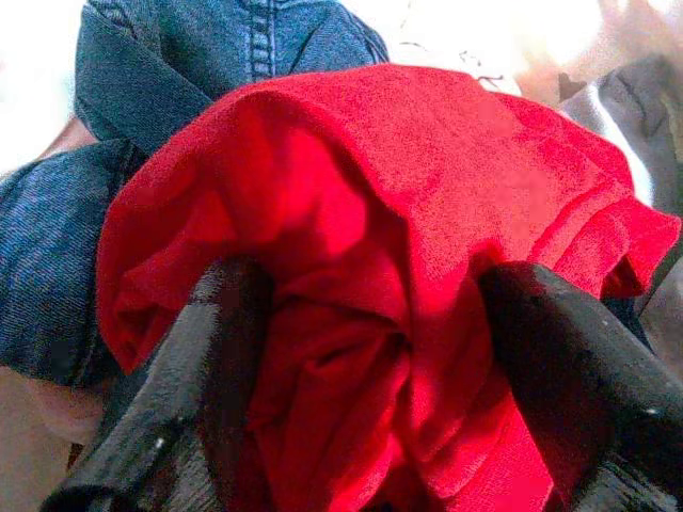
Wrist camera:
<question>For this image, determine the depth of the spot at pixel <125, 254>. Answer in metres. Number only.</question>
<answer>0.106</answer>
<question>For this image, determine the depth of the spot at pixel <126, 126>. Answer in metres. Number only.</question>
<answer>0.150</answer>
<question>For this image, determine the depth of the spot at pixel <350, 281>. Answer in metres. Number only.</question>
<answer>0.087</answer>
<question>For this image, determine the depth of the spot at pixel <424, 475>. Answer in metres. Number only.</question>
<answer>0.087</answer>
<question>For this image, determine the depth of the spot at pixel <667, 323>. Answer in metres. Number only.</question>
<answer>0.159</answer>
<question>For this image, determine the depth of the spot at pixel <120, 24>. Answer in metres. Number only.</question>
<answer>0.159</answer>
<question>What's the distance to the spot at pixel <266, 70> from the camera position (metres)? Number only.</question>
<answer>0.184</answer>
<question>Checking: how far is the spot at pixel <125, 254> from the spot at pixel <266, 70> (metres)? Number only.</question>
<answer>0.112</answer>
